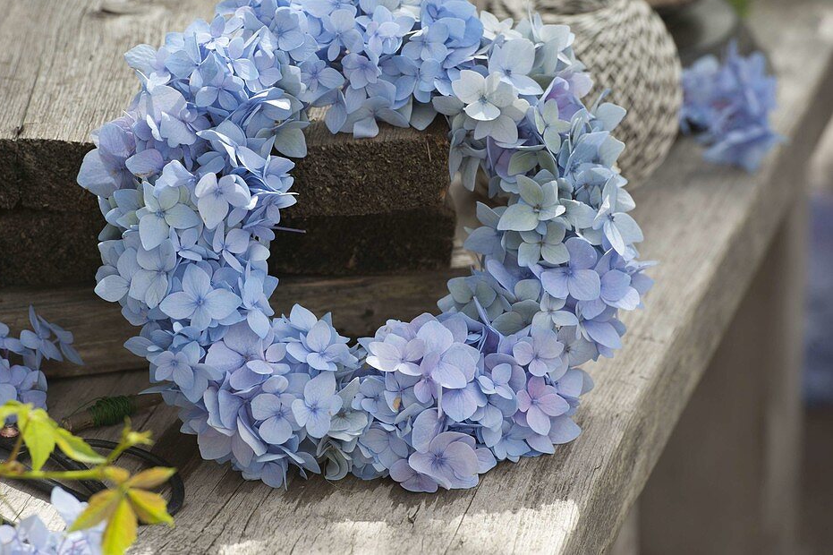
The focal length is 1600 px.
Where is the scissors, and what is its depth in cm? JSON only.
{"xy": [64, 464], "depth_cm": 75.8}
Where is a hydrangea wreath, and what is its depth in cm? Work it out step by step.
Location: (240, 192)
Endpoints: (106, 125), (617, 338)
Span in pixels = sqrt((617 - 106)^2 + (338 - 125)^2) = 554 px
Real span ≈ 25.0 cm
Distance from the camera = focal length * real span / span in pixels = 1600 * 25.0 / 554 = 72.2 cm
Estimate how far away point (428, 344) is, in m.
0.71
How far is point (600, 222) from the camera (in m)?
0.72
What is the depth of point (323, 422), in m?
0.71
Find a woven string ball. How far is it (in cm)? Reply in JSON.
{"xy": [610, 55], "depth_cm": 87.9}
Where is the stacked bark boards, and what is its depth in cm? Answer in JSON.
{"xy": [89, 89], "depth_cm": 80.2}
